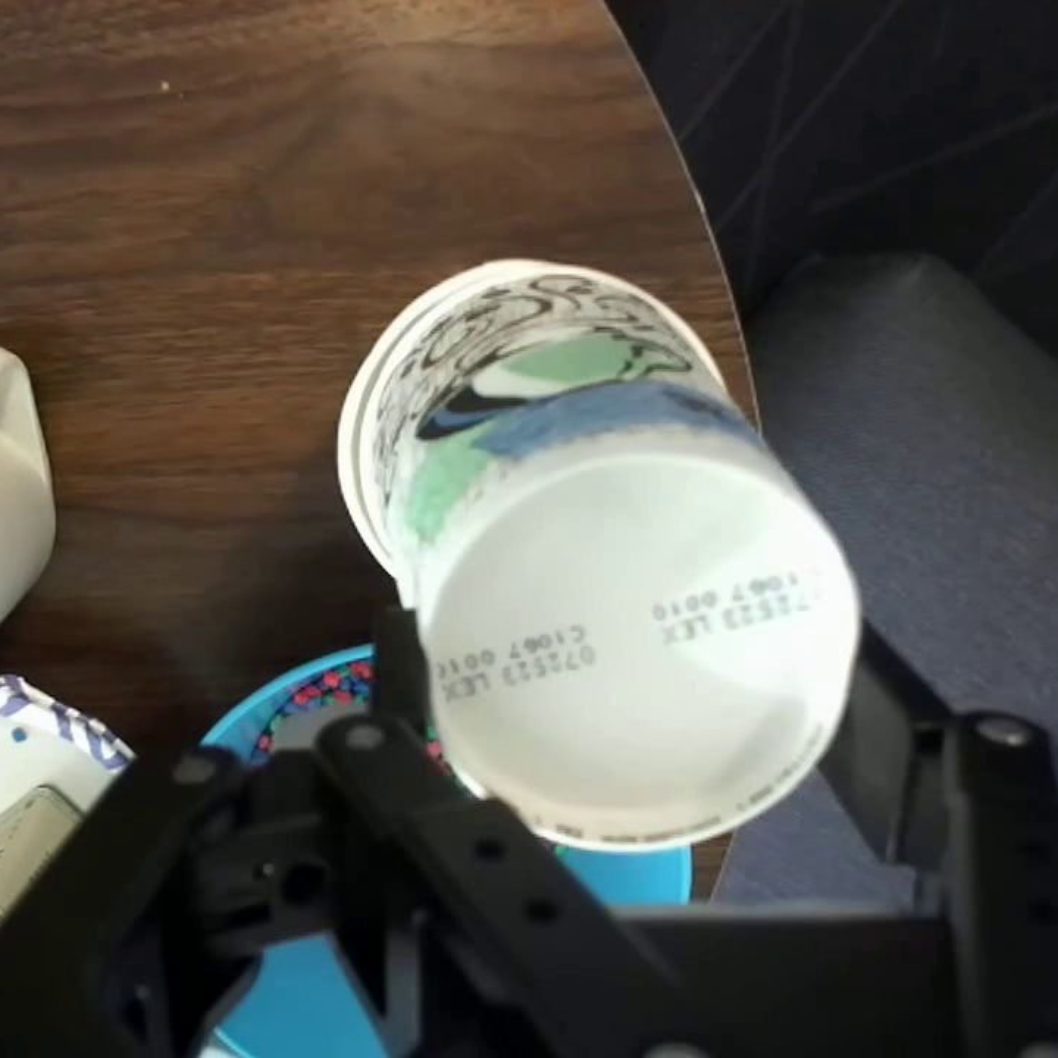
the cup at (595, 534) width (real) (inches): 2.2
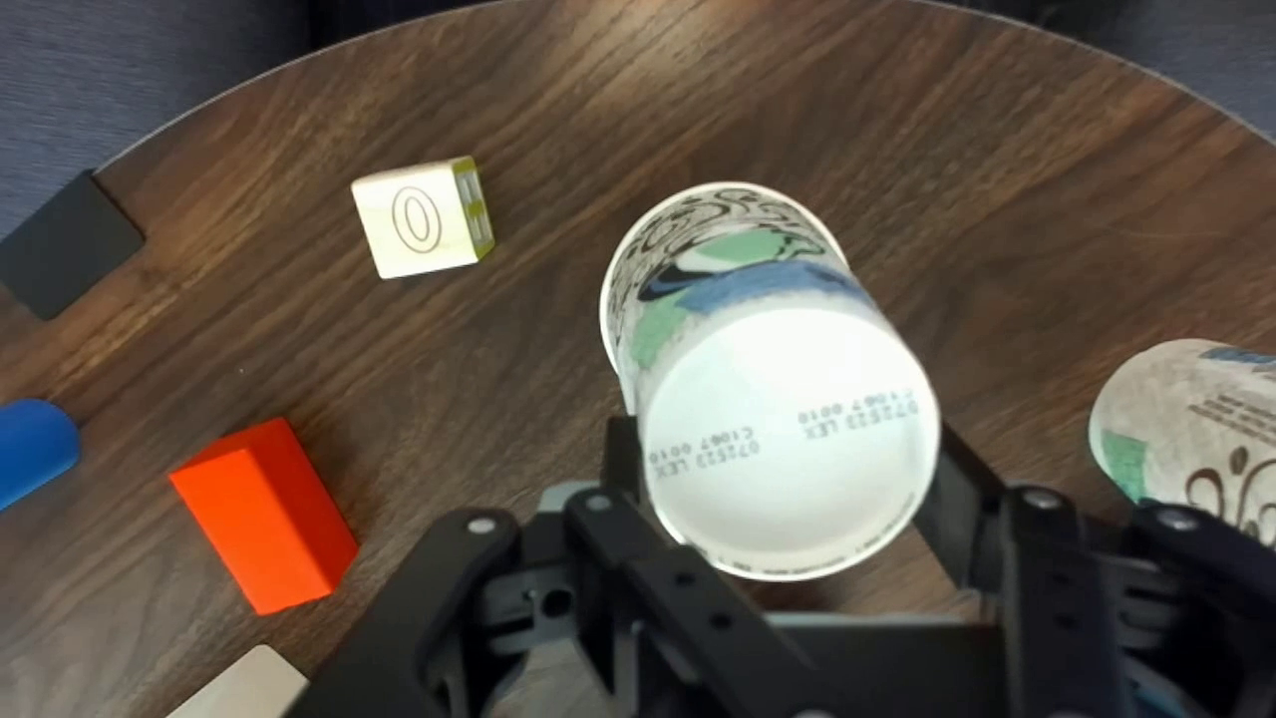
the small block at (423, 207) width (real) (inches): 1.5
